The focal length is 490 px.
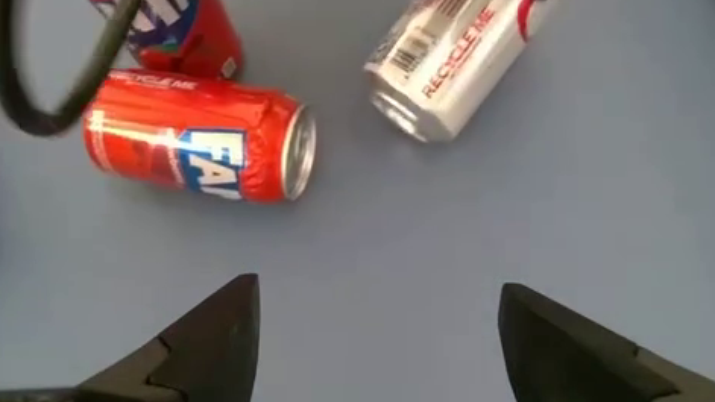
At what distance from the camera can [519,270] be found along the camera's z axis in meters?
0.280

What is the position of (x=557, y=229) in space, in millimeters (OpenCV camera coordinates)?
(116, 17, 288)

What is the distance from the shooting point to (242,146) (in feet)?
0.817

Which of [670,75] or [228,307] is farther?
[670,75]

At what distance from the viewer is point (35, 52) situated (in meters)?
0.360

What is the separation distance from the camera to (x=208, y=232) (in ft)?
1.005

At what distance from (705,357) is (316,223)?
8.64 inches

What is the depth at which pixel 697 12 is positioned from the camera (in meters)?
0.345

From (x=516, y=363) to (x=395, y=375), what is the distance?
0.180m

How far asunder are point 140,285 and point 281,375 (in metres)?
0.106

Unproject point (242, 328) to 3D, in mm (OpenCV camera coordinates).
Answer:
(-20, 22, 83)

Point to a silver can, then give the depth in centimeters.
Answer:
(450, 44), 24.3 centimeters

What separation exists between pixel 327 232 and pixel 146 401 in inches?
9.67

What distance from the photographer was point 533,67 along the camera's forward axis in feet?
1.106

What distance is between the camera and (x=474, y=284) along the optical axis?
0.279 meters

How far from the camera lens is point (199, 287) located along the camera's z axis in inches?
11.51

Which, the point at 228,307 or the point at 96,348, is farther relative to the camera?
the point at 96,348

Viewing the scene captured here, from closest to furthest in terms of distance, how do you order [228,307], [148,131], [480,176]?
[228,307]
[148,131]
[480,176]
